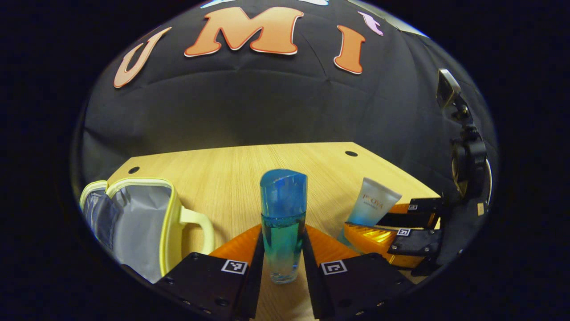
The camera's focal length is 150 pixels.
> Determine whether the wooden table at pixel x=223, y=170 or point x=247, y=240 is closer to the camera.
point x=247, y=240
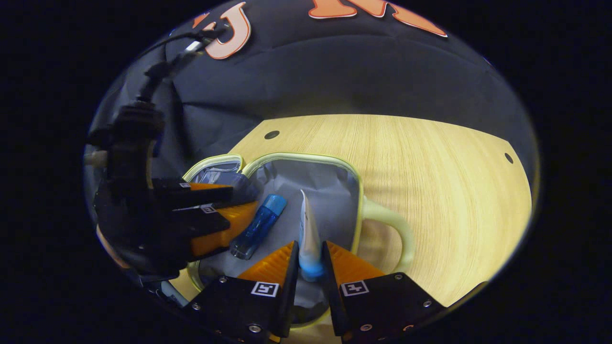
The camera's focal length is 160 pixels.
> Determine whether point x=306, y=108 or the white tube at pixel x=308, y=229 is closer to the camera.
white tube at pixel x=308, y=229
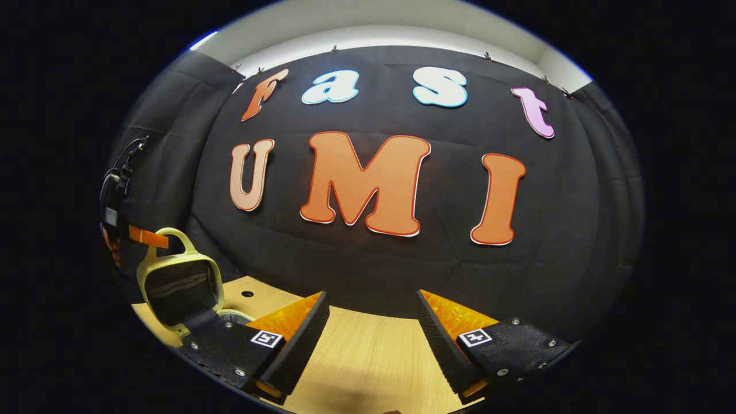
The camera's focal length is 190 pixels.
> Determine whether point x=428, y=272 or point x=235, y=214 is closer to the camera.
point x=428, y=272
